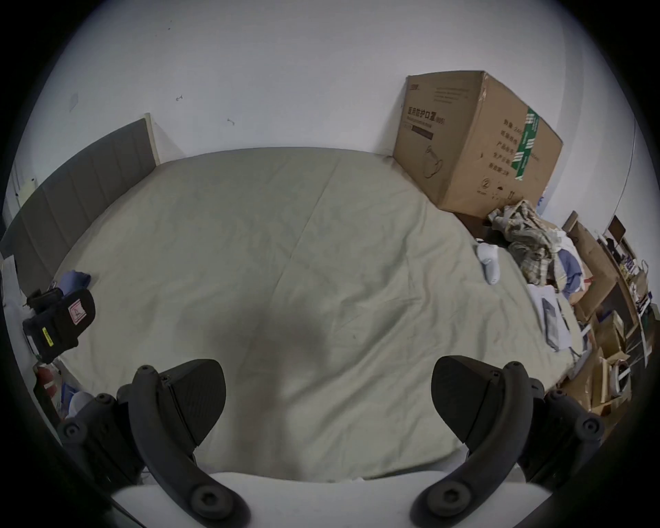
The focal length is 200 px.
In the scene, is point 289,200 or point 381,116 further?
point 381,116

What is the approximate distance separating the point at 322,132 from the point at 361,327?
39.92 inches

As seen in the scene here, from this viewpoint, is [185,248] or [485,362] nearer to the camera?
[485,362]

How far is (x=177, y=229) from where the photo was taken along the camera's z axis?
392mm

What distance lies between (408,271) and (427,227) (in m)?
0.195

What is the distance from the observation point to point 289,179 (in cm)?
59.8

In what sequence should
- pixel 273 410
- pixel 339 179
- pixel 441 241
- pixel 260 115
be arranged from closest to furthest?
pixel 273 410 → pixel 441 241 → pixel 339 179 → pixel 260 115

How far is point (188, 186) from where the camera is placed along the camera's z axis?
0.559 meters

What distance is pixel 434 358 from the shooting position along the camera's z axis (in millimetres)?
247

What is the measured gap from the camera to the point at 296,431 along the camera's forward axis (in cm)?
17.3

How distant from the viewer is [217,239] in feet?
1.234

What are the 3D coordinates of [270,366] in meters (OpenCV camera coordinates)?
(-0.079, 0.133, 0.227)

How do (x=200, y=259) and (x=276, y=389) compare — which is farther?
(x=200, y=259)

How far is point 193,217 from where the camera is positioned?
0.427m

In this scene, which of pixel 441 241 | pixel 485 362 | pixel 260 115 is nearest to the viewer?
pixel 485 362

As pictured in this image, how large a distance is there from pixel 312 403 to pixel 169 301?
28.8cm

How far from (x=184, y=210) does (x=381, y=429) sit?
660mm

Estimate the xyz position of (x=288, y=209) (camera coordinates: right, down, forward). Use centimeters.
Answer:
(-10.4, -13.9, 47.1)

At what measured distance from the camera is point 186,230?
1.284ft

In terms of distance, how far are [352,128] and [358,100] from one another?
159 mm

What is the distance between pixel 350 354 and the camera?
0.248m

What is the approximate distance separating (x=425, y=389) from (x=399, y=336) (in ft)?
0.294

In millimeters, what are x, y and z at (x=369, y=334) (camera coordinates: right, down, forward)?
(58, 102, 271)
